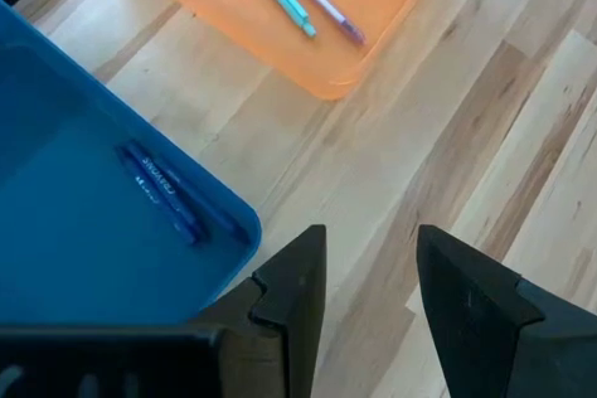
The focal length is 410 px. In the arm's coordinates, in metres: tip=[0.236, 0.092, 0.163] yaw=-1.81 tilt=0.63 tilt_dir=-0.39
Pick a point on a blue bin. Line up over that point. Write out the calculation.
Blue bin: pixel (63, 252)
Spot straight below the gripper: (330, 273)
Gap right in the picture ≈ -0.176 m
Gap up in the picture ≈ 0.012 m
Picture right, in the arm's axes = (cos(yaw), sin(yaw)) = (cos(-1.81), sin(-1.81)) = (-0.237, -0.972)
Picture up, in the arm's axes = (-sin(yaw), cos(yaw)) = (0.972, -0.237)
Move = gap right × picture right + gap up × picture up = -0.176 × (-0.237, -0.972) + 0.012 × (0.972, -0.237) = (0.053, 0.168) m
New position = tip + move = (0.236, 0.092) + (0.053, 0.168) = (0.289, 0.260) m
Length of the move = √(0.053² + 0.168²) = 0.176 m
Lined up before moving (within 0.02 m)? 0.176 ≥ 0.02, so no
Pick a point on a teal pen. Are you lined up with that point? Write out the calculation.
Teal pen: pixel (295, 11)
Spot straight below the gripper: (330, 273)
Gap right in the picture ≈ -0.029 m
Gap up in the picture ≈ 0.197 m
Picture right, in the arm's axes = (cos(yaw), sin(yaw)) = (cos(-1.81), sin(-1.81)) = (-0.237, -0.972)
Picture up, in the arm's axes = (-sin(yaw), cos(yaw)) = (0.972, -0.237)
Move = gap right × picture right + gap up × picture up = -0.029 × (-0.237, -0.972) + 0.197 × (0.972, -0.237) = (0.198, -0.019) m
New position = tip + move = (0.236, 0.092) + (0.198, -0.019) = (0.434, 0.073) m
Length of the move = √(0.198² + (-0.019)²) = 0.199 m
Lined up (within 0.02 m)? 0.199 ≥ 0.02, so no
